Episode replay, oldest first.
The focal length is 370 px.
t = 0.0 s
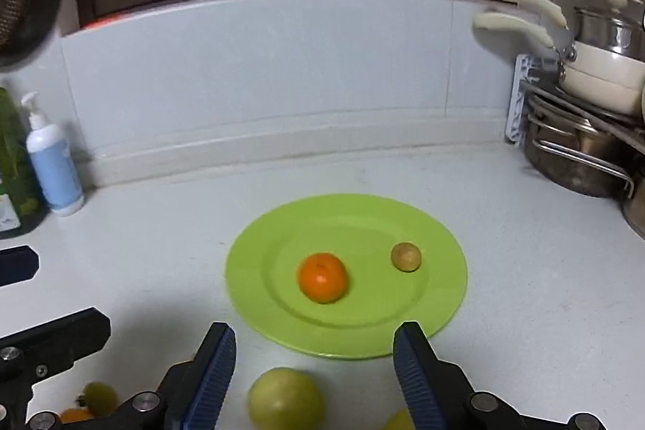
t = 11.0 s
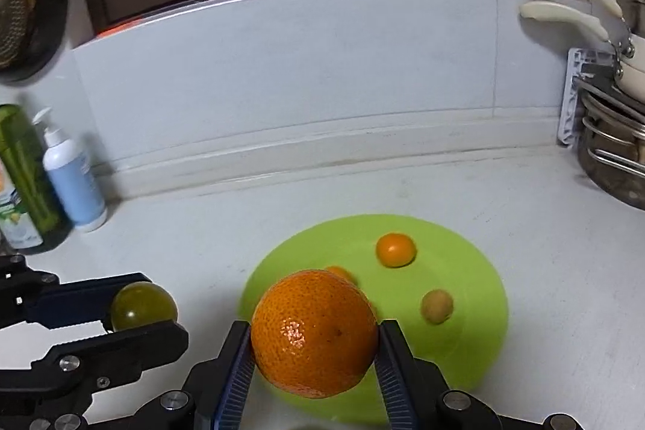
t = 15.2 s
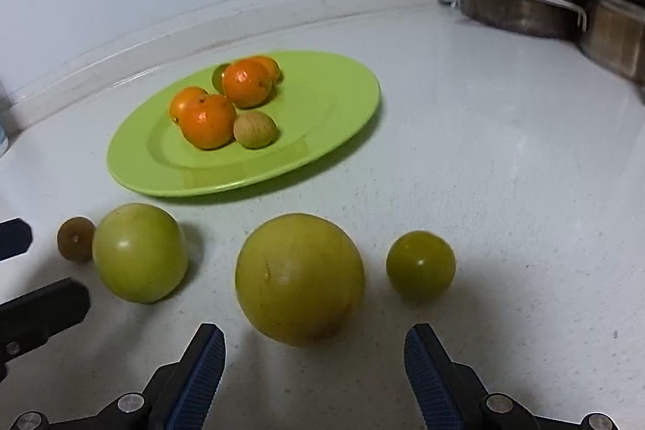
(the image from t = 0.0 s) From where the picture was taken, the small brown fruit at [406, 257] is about 32.3 centimetres away.
